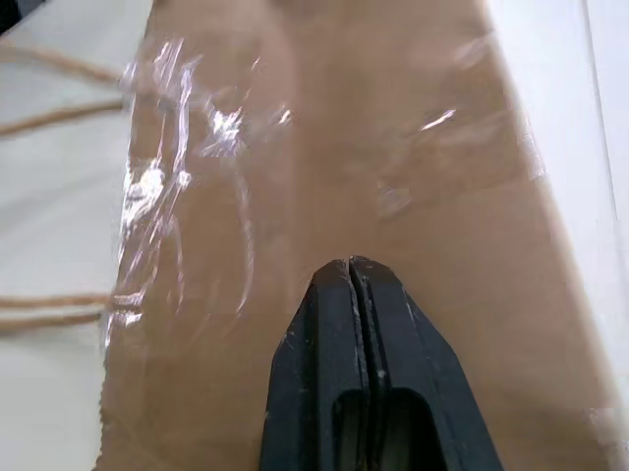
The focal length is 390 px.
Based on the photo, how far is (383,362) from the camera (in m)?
0.06

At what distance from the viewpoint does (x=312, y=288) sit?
0.249 ft

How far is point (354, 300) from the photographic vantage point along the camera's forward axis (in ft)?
0.24

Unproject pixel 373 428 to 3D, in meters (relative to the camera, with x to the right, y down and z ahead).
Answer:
(0.011, 0.031, 0.061)

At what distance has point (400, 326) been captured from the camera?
6.7 centimetres

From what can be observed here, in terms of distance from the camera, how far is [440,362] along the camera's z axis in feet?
0.21

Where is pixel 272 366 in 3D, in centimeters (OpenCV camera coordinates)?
(-0.6, 2.2, 6.4)

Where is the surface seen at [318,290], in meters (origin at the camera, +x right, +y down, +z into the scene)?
(0.002, 0.011, 0.073)

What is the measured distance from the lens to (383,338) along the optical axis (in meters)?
0.06

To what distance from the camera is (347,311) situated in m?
0.07

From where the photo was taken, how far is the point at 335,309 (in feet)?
0.23

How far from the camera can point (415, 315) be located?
0.229 ft
